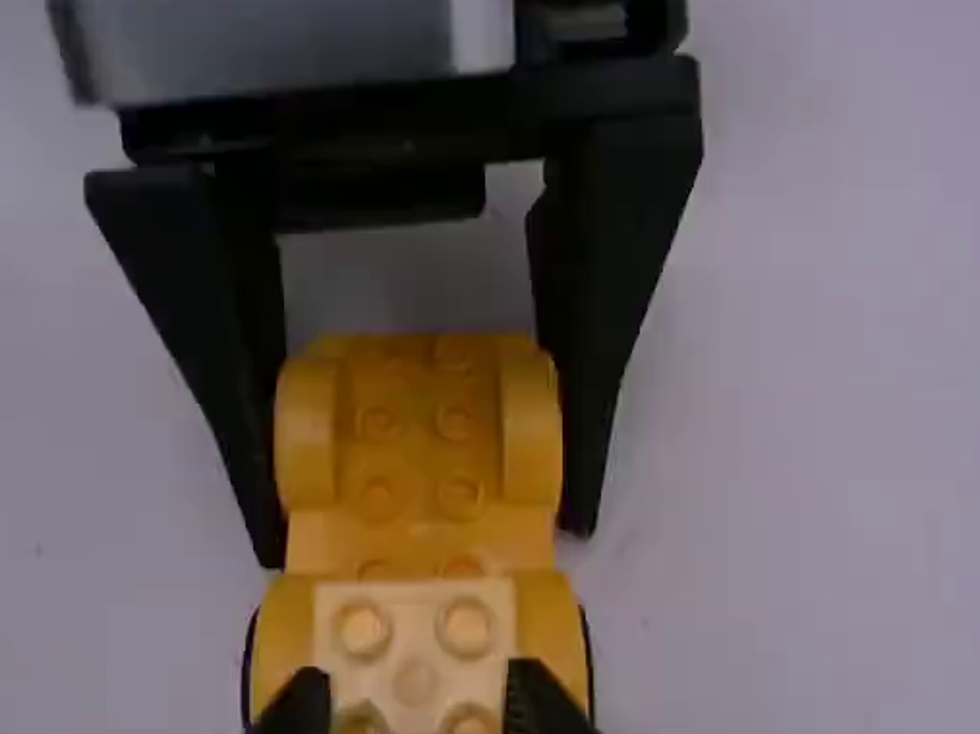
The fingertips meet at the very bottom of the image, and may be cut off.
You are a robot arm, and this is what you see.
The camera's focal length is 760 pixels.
Operator: How should I move — left/right, up/down — so the gripper aims at the studded yellow block at pixel 418,443? Roughly is fine.
Robot: Left by 1mm, then up by 4mm.
Operator: Would a 30mm advance of the TCP along its approach vector fall short of the studded yellow block at pixel 418,443?
a) No b) Yes
Robot: b)
